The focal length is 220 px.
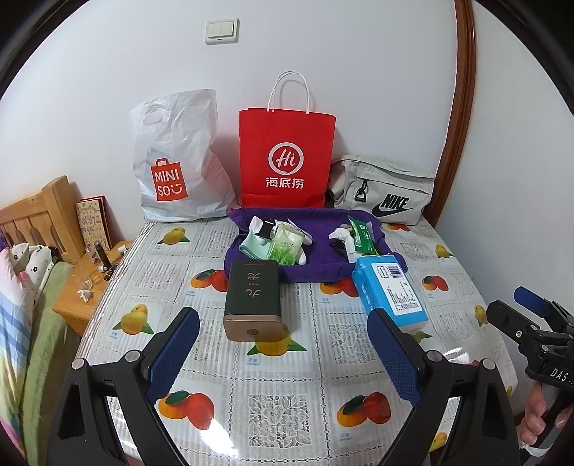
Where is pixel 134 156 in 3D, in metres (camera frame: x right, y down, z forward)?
(-0.361, -0.225, 0.410)

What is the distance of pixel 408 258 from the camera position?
0.50m

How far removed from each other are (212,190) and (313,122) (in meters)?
0.29

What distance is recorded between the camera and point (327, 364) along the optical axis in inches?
11.48

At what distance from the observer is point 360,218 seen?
569 mm

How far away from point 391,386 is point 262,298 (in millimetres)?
245

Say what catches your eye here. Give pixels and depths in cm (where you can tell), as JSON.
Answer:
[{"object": "double light switch", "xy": [221, 30]}, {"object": "dark box", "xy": [253, 299], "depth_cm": 30.2}, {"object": "white wall", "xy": [358, 53]}, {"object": "worktop", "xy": [272, 412], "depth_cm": 23.1}, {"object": "desk", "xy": [272, 376], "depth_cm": 27.4}, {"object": "small wooden nightstand", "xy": [77, 305]}]

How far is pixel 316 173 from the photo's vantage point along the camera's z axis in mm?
533

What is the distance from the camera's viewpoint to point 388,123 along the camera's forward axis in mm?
562

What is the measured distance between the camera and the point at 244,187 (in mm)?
559

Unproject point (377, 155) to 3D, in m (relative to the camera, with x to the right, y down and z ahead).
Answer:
(0.311, -0.309, 0.632)

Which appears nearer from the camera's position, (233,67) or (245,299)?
(245,299)

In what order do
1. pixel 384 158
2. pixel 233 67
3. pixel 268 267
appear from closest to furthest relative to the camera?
pixel 268 267
pixel 233 67
pixel 384 158

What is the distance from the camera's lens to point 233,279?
0.33 metres

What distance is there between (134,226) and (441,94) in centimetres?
123.7

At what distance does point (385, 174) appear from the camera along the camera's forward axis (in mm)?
545

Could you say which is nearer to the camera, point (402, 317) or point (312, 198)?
point (402, 317)

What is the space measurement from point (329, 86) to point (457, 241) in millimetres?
691
